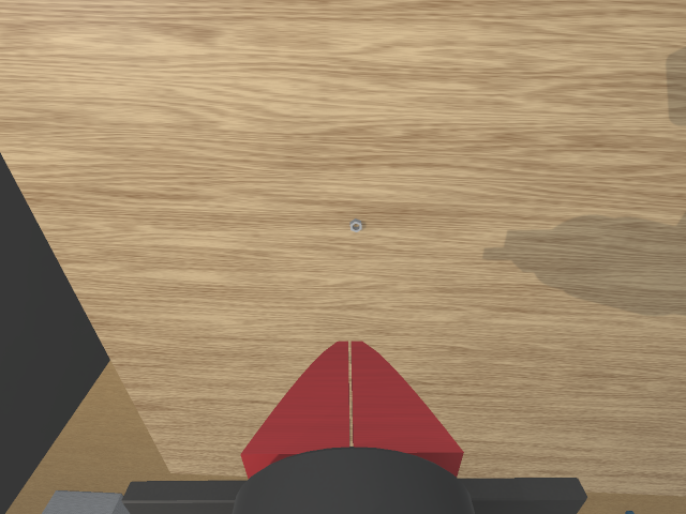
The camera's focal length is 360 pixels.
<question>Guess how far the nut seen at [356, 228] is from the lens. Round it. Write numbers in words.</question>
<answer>Thirty-one centimetres.</answer>
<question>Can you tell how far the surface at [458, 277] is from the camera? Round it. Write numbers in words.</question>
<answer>Thirty-four centimetres.</answer>
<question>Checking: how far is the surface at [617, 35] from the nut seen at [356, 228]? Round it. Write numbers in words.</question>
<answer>Twenty-one centimetres.</answer>
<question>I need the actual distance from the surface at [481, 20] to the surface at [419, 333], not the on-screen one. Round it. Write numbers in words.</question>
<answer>Twenty-eight centimetres.</answer>
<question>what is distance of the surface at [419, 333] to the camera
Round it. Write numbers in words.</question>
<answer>Thirty-eight centimetres.</answer>
